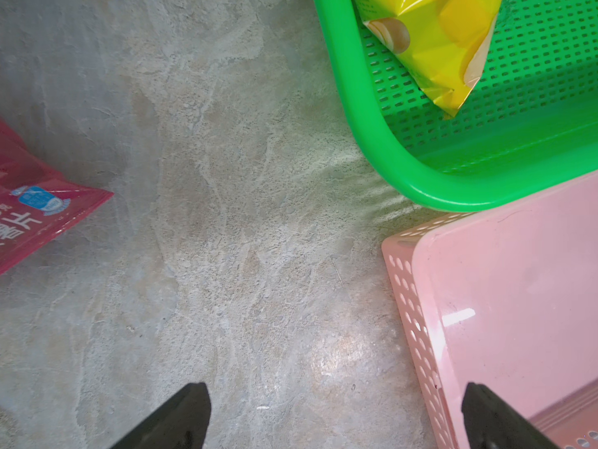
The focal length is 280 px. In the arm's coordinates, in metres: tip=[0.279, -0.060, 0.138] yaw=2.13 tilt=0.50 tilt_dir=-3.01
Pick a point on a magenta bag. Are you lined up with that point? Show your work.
Magenta bag: pixel (17, 205)
Spot straight below the gripper: (303, 300)
Gap right in the picture ≈ -0.142 m
Gap up in the picture ≈ 0.064 m
Picture right, in the arm's axes = (cos(yaw), sin(yaw)) = (cos(2.13), sin(2.13)) = (-0.531, 0.848)
Picture up, in the arm's axes = (-sin(yaw), cos(yaw)) = (-0.848, -0.531)
Move = gap right · picture right + gap up · picture up = -0.142 · (-0.531, 0.848) + 0.064 · (-0.848, -0.531) = (0.021, -0.154) m
Target = tip + move = (0.279, -0.060) + (0.021, -0.154) = (0.300, -0.214) m
Distance to move = √(0.021² + (-0.154)²) = 0.155 m
Lined up (within 0.02 m)? 0.155 ≥ 0.02, so no
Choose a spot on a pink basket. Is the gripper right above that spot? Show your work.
Pink basket: pixel (571, 297)
Spot straight below the gripper: (303, 300)
Gap right in the picture ≈ 0.264 m
Gap up in the picture ≈ -0.010 m
Picture right, in the arm's axes = (cos(yaw), sin(yaw)) = (cos(2.13), sin(2.13)) = (-0.531, 0.848)
Picture up, in the arm's axes = (-sin(yaw), cos(yaw)) = (-0.848, -0.531)
Move = gap right · picture right + gap up · picture up = 0.264 · (-0.531, 0.848) + (-0.010) · (-0.848, -0.531) = (-0.132, 0.229) m
Target = tip + move = (0.279, -0.060) + (-0.132, 0.229) = (0.147, 0.169) m
Distance to move = √((-0.132)² + 0.229²) = 0.264 m
Lined up (within 0.02 m)? 0.264 ≥ 0.02, so no
